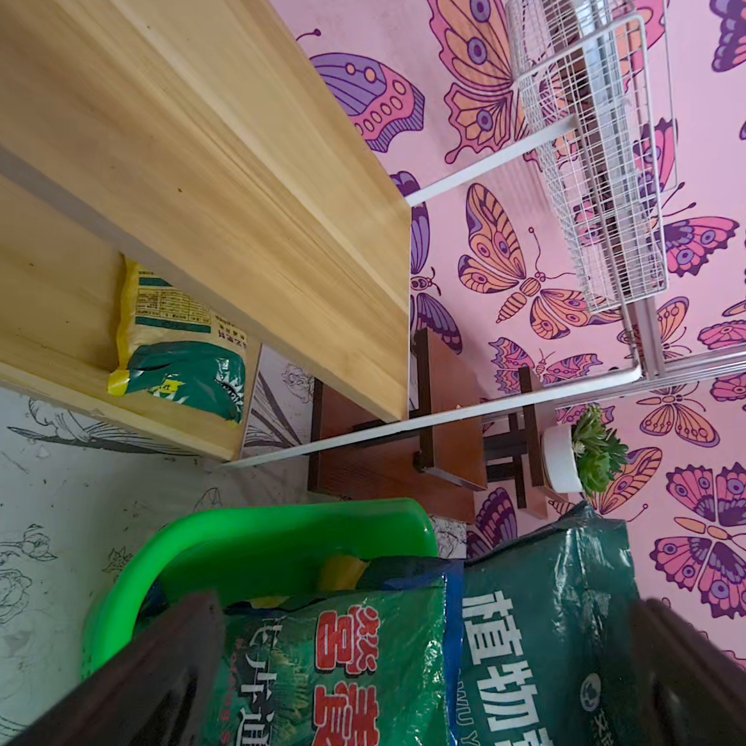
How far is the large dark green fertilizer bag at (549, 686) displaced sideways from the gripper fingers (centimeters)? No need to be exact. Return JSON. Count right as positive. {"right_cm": 7}
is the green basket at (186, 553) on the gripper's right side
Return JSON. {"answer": false}
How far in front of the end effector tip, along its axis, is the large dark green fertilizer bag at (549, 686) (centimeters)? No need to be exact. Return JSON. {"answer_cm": 8}
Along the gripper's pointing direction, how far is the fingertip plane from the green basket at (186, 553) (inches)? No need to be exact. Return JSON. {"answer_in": 5}
